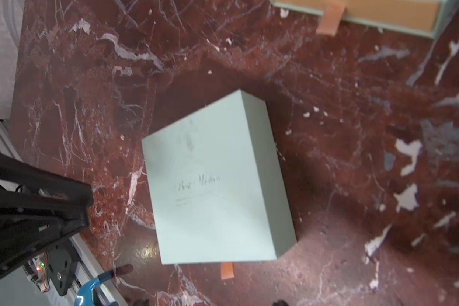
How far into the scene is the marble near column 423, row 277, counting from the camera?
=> 125 millimeters.
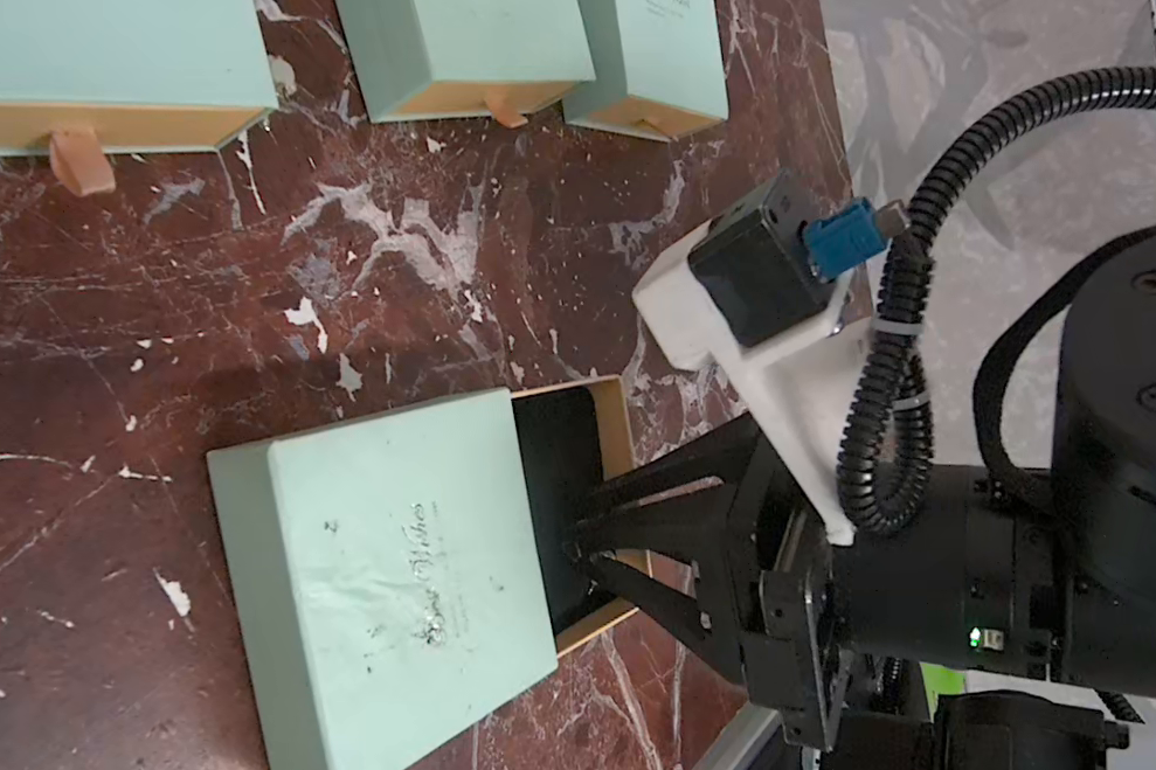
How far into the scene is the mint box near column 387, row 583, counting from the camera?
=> 218 millimeters.
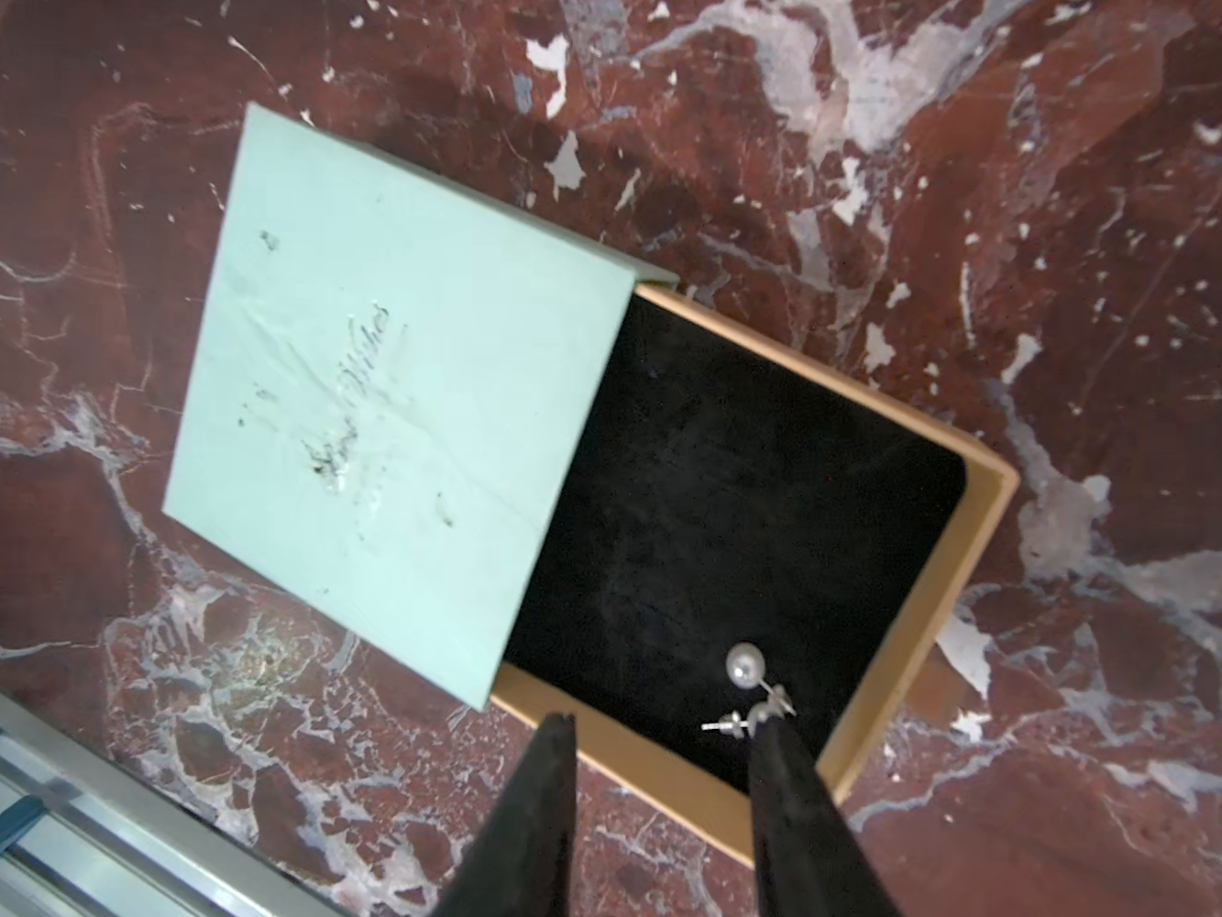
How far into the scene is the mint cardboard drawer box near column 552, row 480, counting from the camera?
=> 120 millimeters.
